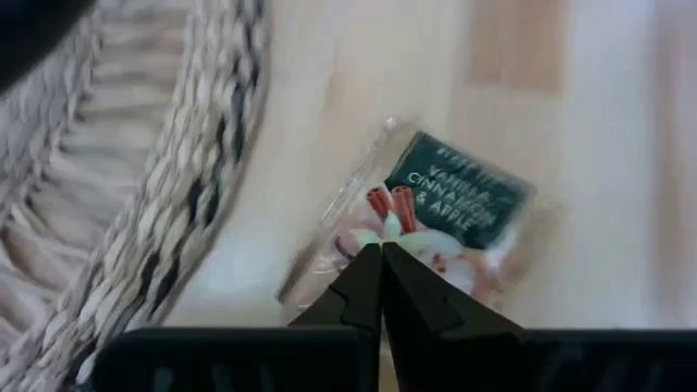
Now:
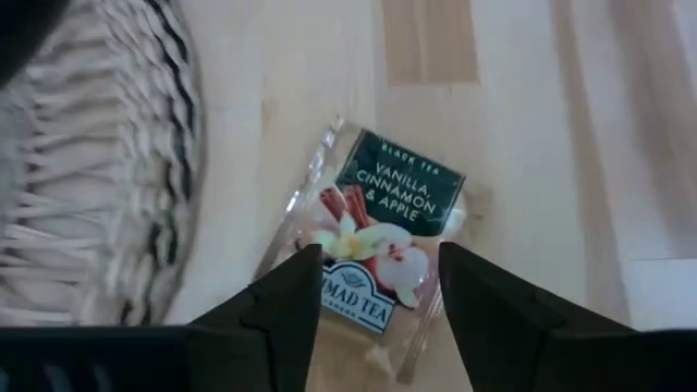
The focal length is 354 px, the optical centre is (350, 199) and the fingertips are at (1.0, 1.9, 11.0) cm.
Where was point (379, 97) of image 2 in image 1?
[452, 96]
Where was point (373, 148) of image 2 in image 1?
[428, 151]
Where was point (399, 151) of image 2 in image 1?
[456, 157]
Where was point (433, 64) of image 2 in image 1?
[515, 71]
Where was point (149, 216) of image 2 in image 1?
[194, 169]
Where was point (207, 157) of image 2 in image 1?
[264, 121]
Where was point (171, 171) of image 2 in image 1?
[225, 127]
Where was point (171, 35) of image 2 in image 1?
out of view
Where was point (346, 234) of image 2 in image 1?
[390, 237]
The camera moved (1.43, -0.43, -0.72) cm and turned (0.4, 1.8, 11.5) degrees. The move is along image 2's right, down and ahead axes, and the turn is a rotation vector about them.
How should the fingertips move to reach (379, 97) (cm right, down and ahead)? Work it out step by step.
Same point in image 1: (452, 96)
Lens distortion: small
Without the rotation = (452, 96) rotated by (-0.4, -1.8, -11.5) degrees = (418, 82)
Shift in x = 418 - 379 = 39 px
Pixels from centre = 418 - 350 = 68 px
Depth = (focal length * move right - pixels from centre * move ahead) / shift = (354 * 1.43 - 68 * (-0.72)) / 39 = (506.22 - (-48.96)) / 39 = 555.18 / 39 = 14.2 cm
Right of the camera = (x - centre x) * depth / focal length = (379 - 350) * 14.2 / 354 = 1.2 cm
Down from the camera = (y - centre y) * depth / focal length = (97 - 199) * 14.2 / 354 = -4.1 cm
Offset = (right, down, depth) - fingertips = (1.2, -4.1, 14.2) - (1.0, 1.9, 11.0) = (0.2, -6.0, 3.2) cm
Is that point where the fingertips would close? no
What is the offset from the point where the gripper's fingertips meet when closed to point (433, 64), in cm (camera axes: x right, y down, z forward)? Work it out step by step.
Same point in image 1: (515, 71)
Lens distortion: small
Without the rotation = (515, 71) rotated by (-0.4, -1.8, -11.5) degrees = (473, 47)
Shift in x = 473 - 433 = 40 px
Pixels from centre = 473 - 350 = 123 px
Depth = (focal length * move right - pixels from centre * move ahead) / shift = (354 * 1.43 - 123 * (-0.72)) / 40 = (506.22 - (-88.56)) / 40 = 594.78 / 40 = 14.9 cm
Right of the camera = (x - centre x) * depth / focal length = (433 - 350) * 14.9 / 354 = 3.5 cm
Down from the camera = (y - centre y) * depth / focal length = (64 - 199) * 14.9 / 354 = -5.7 cm
Offset = (right, down, depth) - fingertips = (3.5, -5.7, 14.9) - (1.0, 1.9, 11.0) = (2.5, -7.6, 3.9) cm
Is that point where the fingertips would close? no
